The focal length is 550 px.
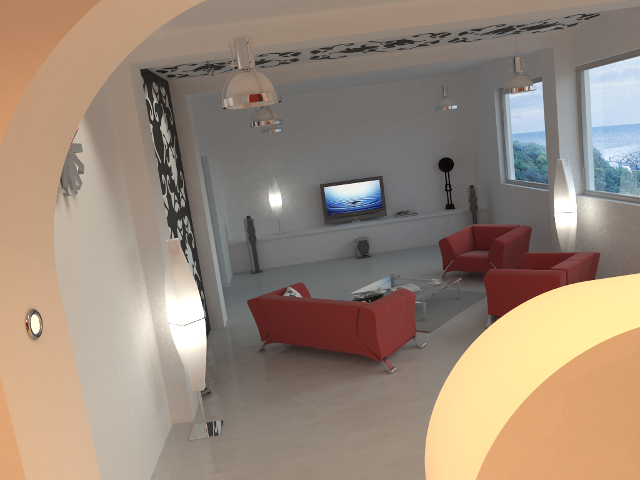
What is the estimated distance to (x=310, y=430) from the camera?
4.79 metres

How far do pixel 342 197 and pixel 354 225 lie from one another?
0.73m

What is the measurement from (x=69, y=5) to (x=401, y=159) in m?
11.0

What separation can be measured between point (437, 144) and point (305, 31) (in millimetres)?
7820

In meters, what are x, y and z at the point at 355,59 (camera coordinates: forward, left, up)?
(7.53, -0.48, 2.46)

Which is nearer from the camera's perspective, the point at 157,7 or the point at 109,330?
the point at 157,7

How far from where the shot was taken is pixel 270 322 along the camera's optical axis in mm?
6536

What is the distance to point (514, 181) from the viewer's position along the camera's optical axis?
34.2 ft

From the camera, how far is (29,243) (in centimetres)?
185

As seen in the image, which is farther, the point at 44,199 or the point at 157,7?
the point at 44,199

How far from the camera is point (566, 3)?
486cm

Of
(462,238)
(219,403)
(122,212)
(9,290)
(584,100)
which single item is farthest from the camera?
(462,238)

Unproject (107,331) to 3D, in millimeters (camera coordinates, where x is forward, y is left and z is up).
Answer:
(3896, 1496, -644)

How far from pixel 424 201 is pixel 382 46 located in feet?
19.0

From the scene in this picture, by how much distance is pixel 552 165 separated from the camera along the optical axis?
8195 millimetres

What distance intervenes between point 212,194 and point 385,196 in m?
3.98

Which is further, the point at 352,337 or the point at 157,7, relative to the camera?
the point at 352,337

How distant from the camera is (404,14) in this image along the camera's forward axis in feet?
15.7

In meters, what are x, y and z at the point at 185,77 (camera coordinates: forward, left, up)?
(7.33, 1.77, 2.15)

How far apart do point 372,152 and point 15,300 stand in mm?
10698

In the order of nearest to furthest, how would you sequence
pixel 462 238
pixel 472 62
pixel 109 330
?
1. pixel 109 330
2. pixel 462 238
3. pixel 472 62

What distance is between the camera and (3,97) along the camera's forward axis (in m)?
1.49

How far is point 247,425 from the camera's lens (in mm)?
5038
